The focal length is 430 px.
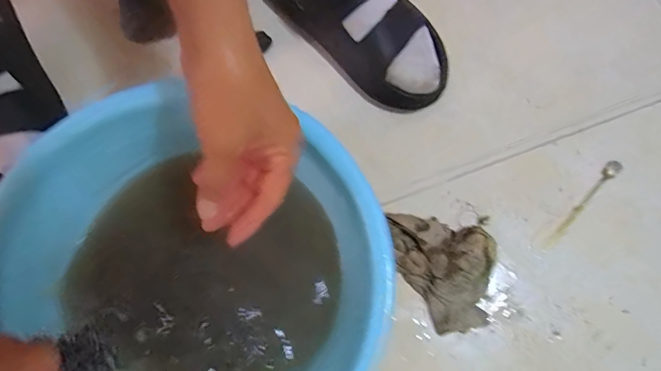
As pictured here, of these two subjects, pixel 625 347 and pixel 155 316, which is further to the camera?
pixel 625 347

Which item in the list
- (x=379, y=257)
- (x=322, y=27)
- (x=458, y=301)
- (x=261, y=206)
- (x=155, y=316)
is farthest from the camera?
(x=322, y=27)

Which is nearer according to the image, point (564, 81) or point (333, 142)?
point (333, 142)

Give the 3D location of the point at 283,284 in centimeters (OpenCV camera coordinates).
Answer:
(-4.8, 10.1, 43.6)

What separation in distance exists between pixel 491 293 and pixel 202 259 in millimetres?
318

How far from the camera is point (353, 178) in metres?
0.39

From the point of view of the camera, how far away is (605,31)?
604 millimetres

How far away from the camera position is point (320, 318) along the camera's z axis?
424 millimetres

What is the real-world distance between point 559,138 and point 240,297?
436mm

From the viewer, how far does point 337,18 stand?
50.7 cm

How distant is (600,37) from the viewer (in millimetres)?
604

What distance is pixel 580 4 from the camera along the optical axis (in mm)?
628

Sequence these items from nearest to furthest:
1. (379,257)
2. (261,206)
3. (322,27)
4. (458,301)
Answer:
(261,206) < (379,257) < (458,301) < (322,27)

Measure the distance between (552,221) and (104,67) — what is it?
57.4cm

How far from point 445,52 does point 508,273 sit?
287mm

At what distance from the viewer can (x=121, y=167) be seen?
1.394 ft

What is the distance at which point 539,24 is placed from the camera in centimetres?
61.8

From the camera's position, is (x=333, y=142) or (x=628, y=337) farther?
(x=628, y=337)

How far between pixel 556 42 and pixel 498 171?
23.0cm

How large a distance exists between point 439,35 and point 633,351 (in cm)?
43.5

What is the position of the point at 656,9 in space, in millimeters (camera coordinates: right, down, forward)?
(454, -245, 597)

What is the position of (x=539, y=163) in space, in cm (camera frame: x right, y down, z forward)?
(26.1, -2.7, 53.4)

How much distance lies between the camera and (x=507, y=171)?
534 mm
